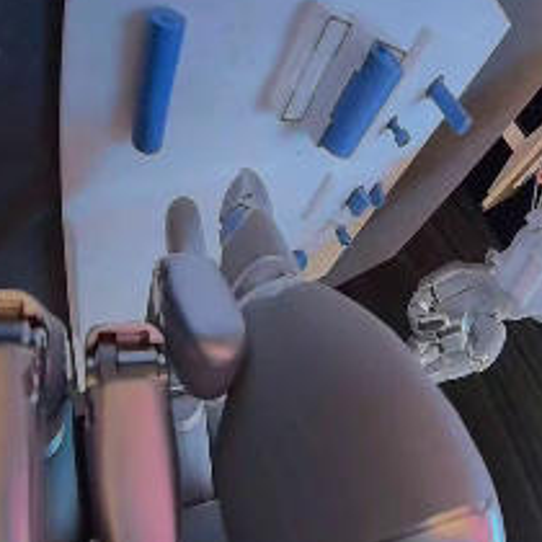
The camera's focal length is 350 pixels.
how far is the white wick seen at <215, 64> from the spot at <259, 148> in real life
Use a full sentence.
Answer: I can't tell, because I don't see any white wick.
Check which of the spot at <109, 19> and the spot at <205, 197> is farther from the camera. Use a full sentence.
Answer: Of the spot at <109, 19> and the spot at <205, 197>, the one farther from the camera is the spot at <205, 197>.
Give a pixel on a slim bar, and its distance along the optical axis in m.
Answer: <156, 78>, 0.121 metres
